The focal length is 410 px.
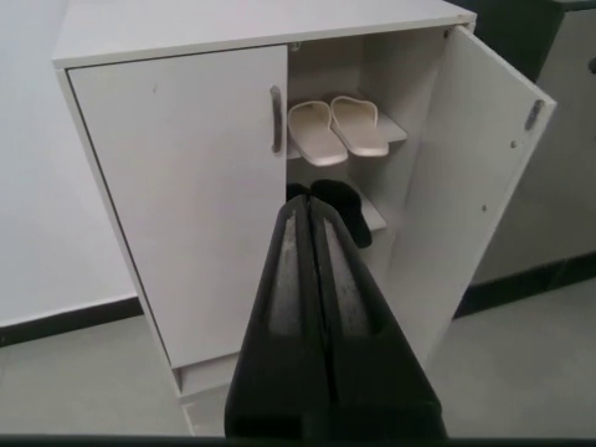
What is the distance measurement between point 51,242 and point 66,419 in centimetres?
37.6

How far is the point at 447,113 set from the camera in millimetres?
586

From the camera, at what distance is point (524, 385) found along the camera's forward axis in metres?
0.967

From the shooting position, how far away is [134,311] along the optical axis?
3.287 feet

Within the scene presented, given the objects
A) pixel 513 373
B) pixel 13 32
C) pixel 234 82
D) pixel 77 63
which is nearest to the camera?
pixel 77 63

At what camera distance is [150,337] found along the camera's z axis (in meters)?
0.977

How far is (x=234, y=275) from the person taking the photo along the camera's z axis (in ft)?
2.166

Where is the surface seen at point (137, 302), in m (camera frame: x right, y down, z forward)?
(-0.398, 0.195, 0.989)

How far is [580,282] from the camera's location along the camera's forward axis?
3.948 feet

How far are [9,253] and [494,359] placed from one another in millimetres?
1107

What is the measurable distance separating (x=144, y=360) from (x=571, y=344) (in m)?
1.047

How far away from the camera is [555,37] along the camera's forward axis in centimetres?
58.6

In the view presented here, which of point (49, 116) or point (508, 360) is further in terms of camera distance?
point (508, 360)

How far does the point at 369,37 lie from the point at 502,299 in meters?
0.751

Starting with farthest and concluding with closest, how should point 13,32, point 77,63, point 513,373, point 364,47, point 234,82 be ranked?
1. point 513,373
2. point 364,47
3. point 13,32
4. point 234,82
5. point 77,63

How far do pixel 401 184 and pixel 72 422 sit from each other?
82.2 centimetres

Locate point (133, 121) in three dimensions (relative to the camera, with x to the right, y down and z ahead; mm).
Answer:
(-180, -112, 439)

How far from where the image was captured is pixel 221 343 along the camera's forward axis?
0.773 meters

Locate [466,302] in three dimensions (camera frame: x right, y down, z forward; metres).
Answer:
(0.404, 0.191, 1.014)

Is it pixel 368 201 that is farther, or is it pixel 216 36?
pixel 368 201

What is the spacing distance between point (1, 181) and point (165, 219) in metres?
0.392

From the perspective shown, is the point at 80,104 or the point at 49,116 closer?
the point at 80,104

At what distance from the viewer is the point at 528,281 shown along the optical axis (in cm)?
107.7
